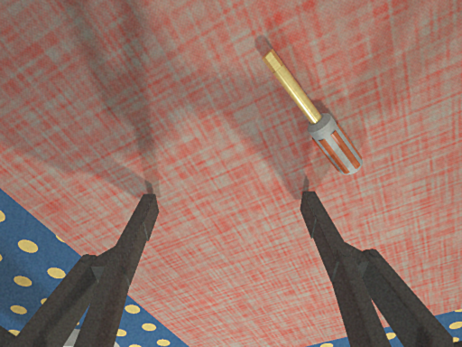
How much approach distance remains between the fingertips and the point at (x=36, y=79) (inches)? It's 0.3 inches.
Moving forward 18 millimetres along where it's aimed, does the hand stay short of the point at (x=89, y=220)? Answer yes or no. No
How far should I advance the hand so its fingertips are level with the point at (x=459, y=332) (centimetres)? The point at (x=459, y=332): 0.9 centimetres.
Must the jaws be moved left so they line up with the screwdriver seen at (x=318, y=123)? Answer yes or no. No
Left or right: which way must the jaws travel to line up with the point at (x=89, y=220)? Pretty sure it's left.
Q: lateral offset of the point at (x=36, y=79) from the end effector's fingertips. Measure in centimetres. 11.3 centimetres to the left to line up with the point at (x=36, y=79).
